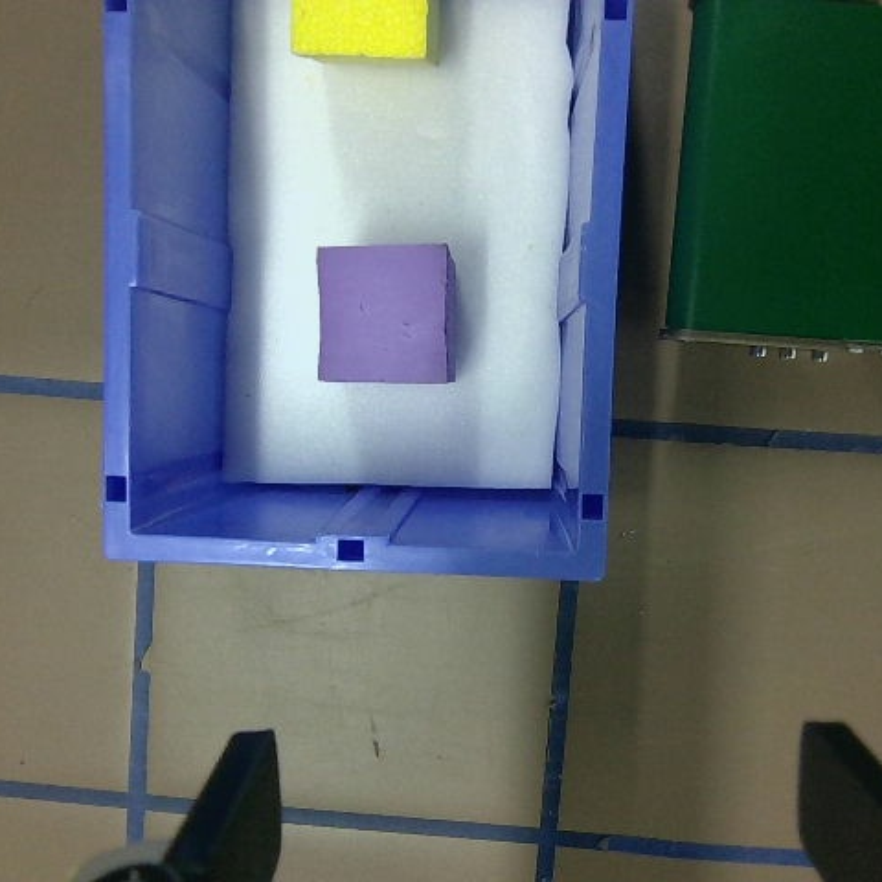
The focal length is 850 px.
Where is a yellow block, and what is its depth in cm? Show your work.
Location: (361, 28)
Edge pixels: (291, 30), (430, 30)
Size in pixels = 430 − 291 = 139 px
True size ≈ 5.9 cm
Depth = focal length × true size / size in pixels = 850 × 5.9 / 139 = 36.1 cm
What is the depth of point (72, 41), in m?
0.459
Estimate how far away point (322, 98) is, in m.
0.421
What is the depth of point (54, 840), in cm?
50.0
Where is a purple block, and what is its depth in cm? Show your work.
Location: (384, 313)
Edge pixels: (385, 245), (385, 383)
Size in pixels = 383 − 245 = 138 px
True size ≈ 6.0 cm
Depth = focal length × true size / size in pixels = 850 × 6.0 / 138 = 37.0 cm
